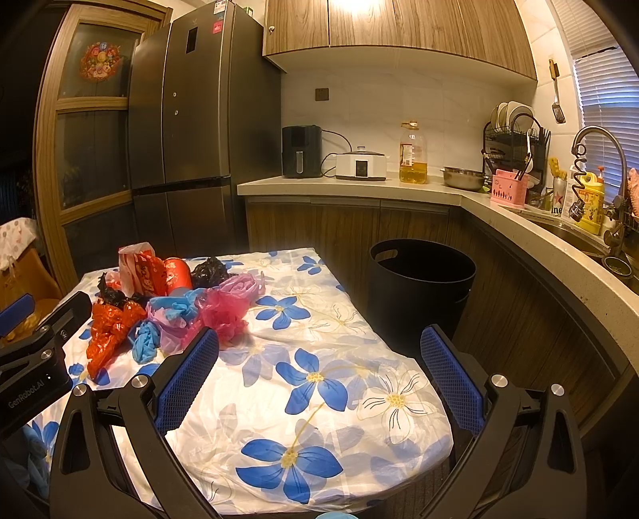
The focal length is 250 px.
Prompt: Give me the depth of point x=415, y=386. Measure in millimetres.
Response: 265 mm

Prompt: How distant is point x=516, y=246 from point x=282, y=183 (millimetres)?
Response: 892 mm

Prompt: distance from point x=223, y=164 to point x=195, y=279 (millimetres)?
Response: 680 mm

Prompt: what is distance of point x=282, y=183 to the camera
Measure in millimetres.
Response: 1010 mm

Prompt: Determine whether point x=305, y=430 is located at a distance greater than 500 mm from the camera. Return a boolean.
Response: false

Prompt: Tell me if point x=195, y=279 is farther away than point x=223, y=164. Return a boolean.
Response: false

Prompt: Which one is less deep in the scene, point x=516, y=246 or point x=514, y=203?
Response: point x=516, y=246

